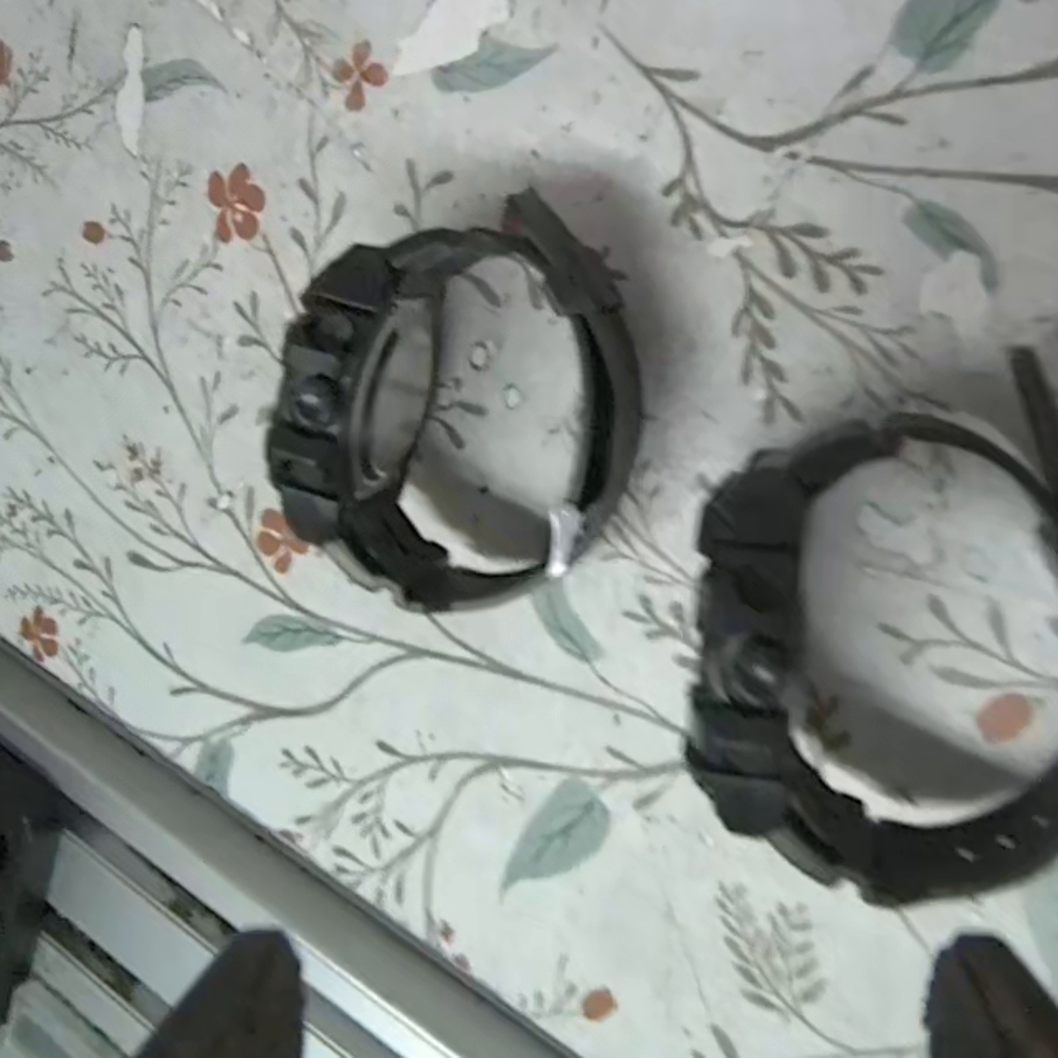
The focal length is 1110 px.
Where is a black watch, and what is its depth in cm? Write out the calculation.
Position in the image: (910, 863)
Opposite edges: (813, 438), (993, 889)
Span in the image = √((993 - 813)² + (889 - 438)²) = 486 px
Real span ≈ 7.2 cm
Depth = focal length × real span / span in the image = 1110 × 7.2 / 486 = 16.4 cm
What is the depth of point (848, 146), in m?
0.205
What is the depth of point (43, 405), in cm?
30.3
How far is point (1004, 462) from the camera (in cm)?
17.2
